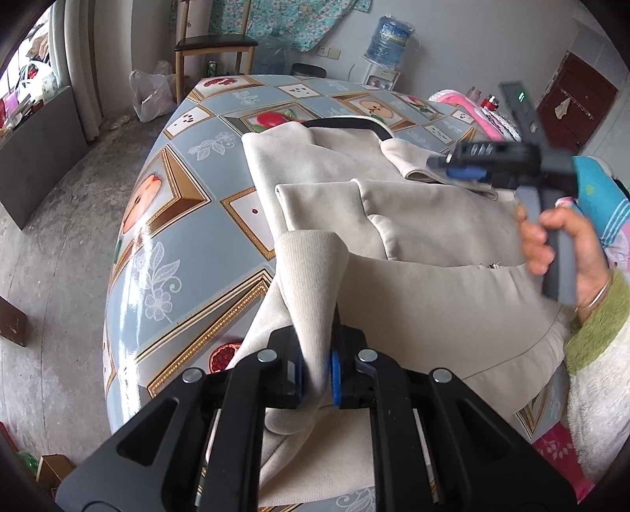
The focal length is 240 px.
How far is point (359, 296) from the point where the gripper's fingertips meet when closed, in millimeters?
28

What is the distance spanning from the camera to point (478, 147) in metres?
0.172

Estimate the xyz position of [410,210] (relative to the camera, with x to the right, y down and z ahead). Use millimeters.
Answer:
(91, -39, 222)

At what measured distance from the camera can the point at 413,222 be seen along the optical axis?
0.217m

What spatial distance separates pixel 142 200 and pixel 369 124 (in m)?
0.272

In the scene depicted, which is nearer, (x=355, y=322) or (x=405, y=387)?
(x=405, y=387)

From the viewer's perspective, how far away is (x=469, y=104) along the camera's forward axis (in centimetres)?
57.7

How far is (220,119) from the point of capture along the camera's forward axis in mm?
260

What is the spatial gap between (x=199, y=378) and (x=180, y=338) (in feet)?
0.258

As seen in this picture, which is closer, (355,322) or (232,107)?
(355,322)

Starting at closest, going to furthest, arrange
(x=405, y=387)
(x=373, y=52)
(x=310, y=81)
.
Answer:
(x=405, y=387), (x=310, y=81), (x=373, y=52)

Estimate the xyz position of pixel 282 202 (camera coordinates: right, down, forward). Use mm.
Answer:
(-24, -35, 172)

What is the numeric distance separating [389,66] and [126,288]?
6.193ft

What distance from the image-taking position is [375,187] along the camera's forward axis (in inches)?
8.17

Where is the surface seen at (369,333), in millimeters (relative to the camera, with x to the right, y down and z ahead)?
(30, 47, 132)

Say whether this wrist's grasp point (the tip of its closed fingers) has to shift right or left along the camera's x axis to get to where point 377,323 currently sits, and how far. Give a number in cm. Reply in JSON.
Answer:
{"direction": "right", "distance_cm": 3.6}

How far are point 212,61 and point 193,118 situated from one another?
5.066ft

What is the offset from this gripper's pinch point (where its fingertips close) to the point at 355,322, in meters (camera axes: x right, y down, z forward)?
(0.022, 0.006, 0.002)

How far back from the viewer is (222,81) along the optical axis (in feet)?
1.121

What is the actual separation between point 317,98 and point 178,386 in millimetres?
430

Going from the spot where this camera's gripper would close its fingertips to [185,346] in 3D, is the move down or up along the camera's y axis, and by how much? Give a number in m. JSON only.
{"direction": "down", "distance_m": 0.024}

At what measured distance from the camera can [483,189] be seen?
28.6 cm

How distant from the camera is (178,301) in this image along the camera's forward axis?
0.140m

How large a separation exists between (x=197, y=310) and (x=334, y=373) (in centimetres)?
10.4

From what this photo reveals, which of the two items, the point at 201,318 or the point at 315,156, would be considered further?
the point at 315,156

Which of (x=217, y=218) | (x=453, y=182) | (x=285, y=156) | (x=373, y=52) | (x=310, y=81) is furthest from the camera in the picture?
(x=373, y=52)

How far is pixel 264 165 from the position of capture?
0.669ft
